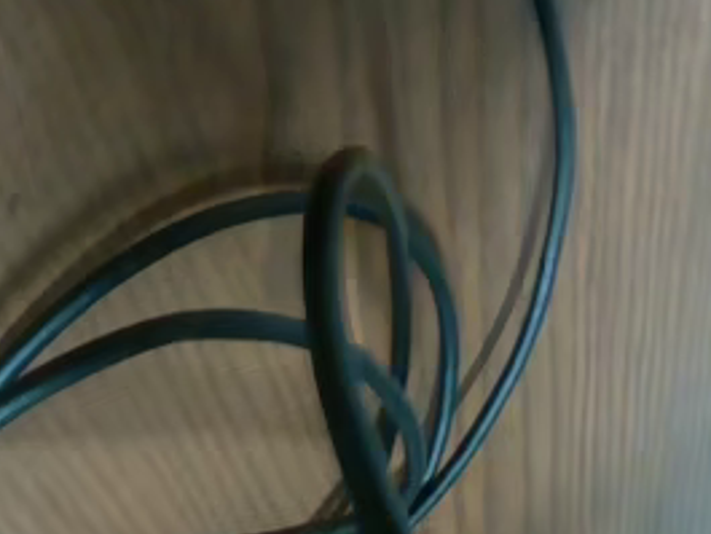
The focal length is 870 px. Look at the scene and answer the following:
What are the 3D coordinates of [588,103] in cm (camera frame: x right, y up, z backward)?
(5.6, 3.9, -21.2)

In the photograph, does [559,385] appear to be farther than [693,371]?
No

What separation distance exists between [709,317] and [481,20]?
0.579 feet

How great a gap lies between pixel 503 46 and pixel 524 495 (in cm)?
16.1

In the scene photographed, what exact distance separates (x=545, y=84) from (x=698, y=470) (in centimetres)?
24.2

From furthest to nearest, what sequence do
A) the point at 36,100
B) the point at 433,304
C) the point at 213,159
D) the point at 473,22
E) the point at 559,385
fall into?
the point at 559,385
the point at 433,304
the point at 473,22
the point at 213,159
the point at 36,100

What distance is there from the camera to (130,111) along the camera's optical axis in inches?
5.63

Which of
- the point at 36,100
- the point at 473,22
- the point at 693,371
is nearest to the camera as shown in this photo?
the point at 36,100

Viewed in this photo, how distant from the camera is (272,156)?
163 millimetres

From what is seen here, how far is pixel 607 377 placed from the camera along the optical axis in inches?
11.15

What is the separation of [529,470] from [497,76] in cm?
14.4

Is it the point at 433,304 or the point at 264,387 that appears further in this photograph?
the point at 433,304

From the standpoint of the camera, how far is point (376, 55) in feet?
0.55

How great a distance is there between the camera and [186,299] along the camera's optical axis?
0.17m

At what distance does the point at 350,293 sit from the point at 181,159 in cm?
5.5

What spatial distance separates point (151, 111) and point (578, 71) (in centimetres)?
10.5

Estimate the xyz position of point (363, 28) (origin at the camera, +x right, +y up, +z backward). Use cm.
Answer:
(0.1, 4.3, -16.3)

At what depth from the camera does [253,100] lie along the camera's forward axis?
156 mm

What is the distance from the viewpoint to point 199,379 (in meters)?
0.18

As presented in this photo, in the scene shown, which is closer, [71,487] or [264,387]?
[71,487]

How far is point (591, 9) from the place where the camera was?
197 mm

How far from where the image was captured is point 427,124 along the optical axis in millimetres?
184

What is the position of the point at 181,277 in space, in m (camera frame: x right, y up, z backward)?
(-0.033, -0.002, -0.164)
